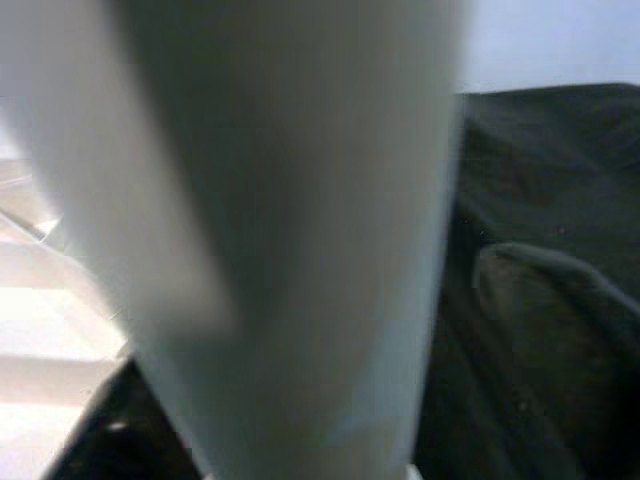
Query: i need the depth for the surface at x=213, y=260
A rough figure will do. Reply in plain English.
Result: Somewhere near 0.10 metres.
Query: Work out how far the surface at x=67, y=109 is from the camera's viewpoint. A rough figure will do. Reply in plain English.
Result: Around 0.11 metres.
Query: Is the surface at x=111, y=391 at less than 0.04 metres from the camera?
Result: No.
